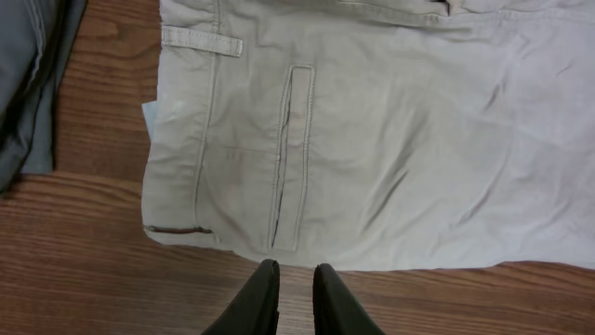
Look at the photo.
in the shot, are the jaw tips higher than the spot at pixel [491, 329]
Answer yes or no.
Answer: yes
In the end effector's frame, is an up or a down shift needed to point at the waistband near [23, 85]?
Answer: up
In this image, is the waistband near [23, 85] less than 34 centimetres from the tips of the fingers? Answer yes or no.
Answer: yes
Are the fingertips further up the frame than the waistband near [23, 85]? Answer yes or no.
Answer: no
